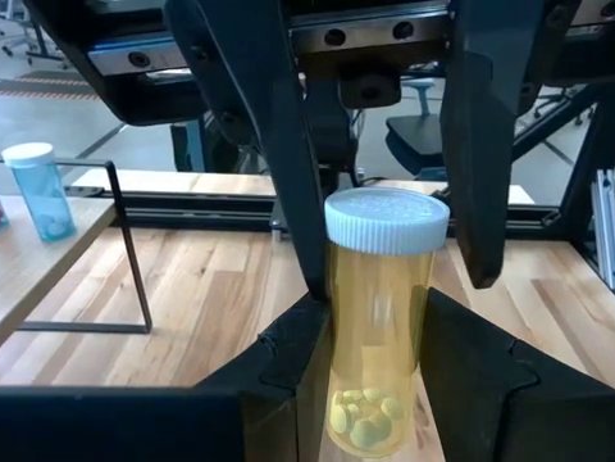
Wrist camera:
- The spot at pixel <186, 358> is how far from the spot at pixel <359, 232>? (in cm)
- 35.1 centimetres
- Please determine how far apart the spot at pixel <493, 155> and the spot at pixel <77, 374> are. (in cm)
- 39.9 centimetres
- Tell me which of the spot at pixel <581, 299> and the spot at pixel <44, 103> is more distant from the lens.
- The spot at pixel <44, 103>
- Say the depth of the spot at pixel <77, 374>. (in cm)
- 37.8 centimetres
- Which is the closer of the two, the spot at pixel <359, 232> or the spot at pixel <46, 59>?
- The spot at pixel <359, 232>
- How far from the spot at pixel <581, 299> is the spot at pixel <44, 103>? (in cm)
- 440.2 centimetres
